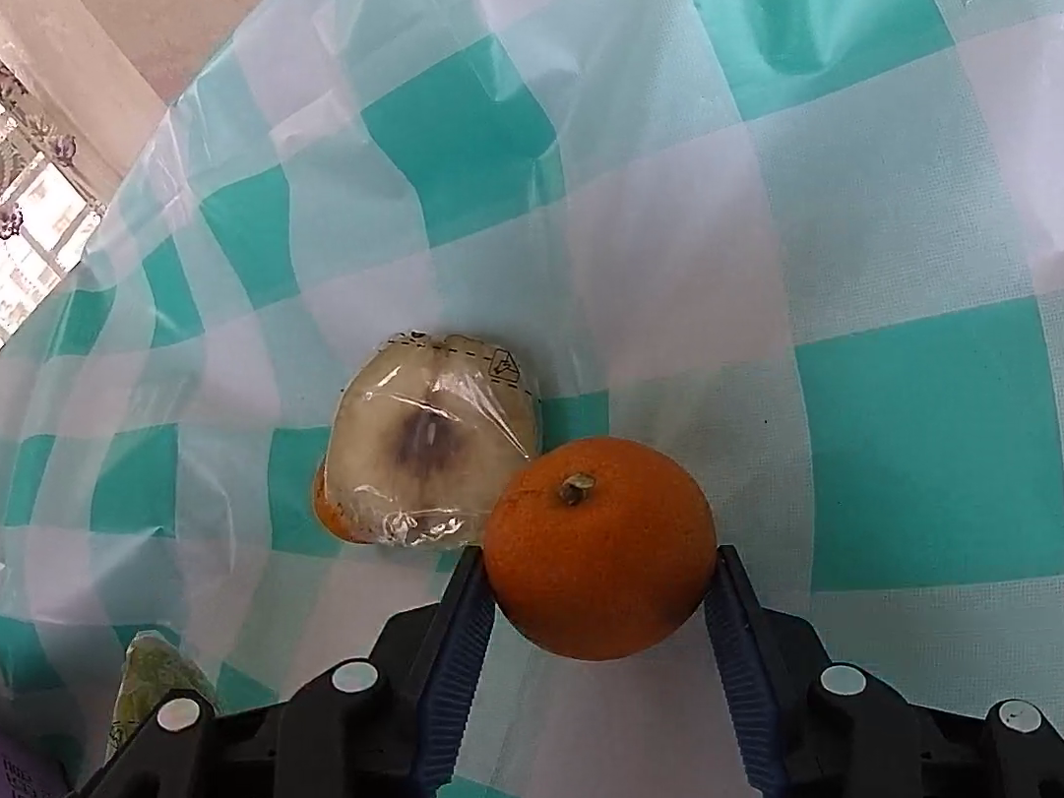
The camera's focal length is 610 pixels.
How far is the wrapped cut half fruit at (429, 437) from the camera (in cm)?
17.2
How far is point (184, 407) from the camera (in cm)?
25.0
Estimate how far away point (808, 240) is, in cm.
12.8
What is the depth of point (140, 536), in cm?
23.1
